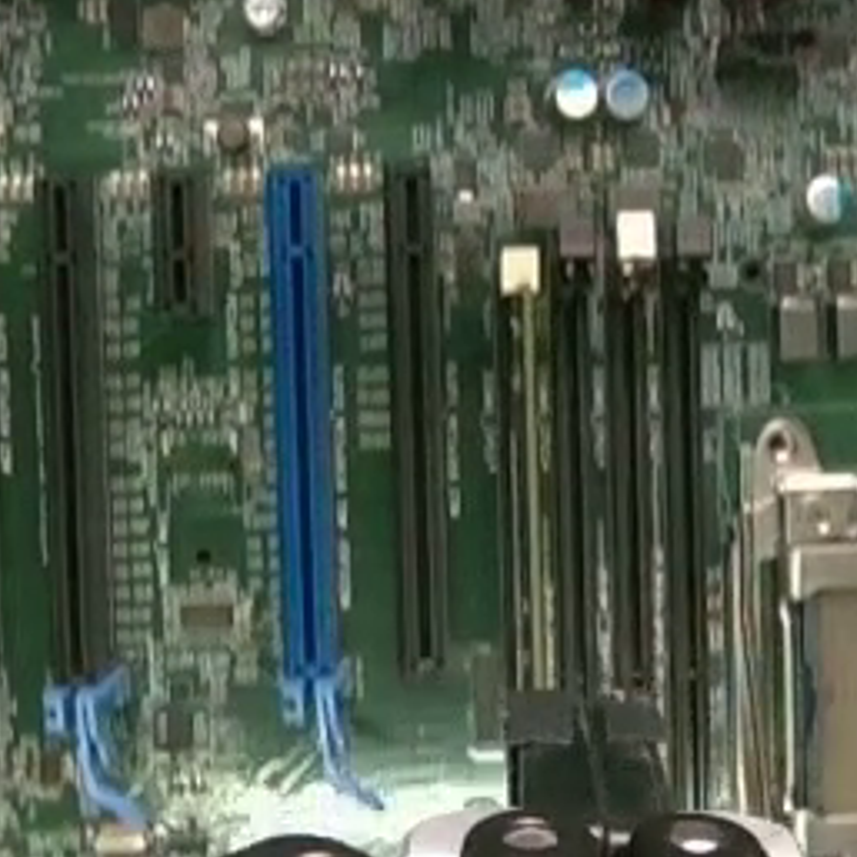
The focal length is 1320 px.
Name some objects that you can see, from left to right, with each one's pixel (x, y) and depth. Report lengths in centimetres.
black PCIe slot: [71, 368], 23.0 cm
black RAM slot: [185, 281], 23.1 cm
blue expansion slot: [298, 275], 23.2 cm
black PCIe slot: [415, 295], 23.5 cm
black RAM slot: [571, 358], 23.9 cm
blue silver capacitor: [625, 91], 23.5 cm
black PCIe slot: [631, 298], 23.7 cm
black PCIe slot: [688, 561], 24.1 cm

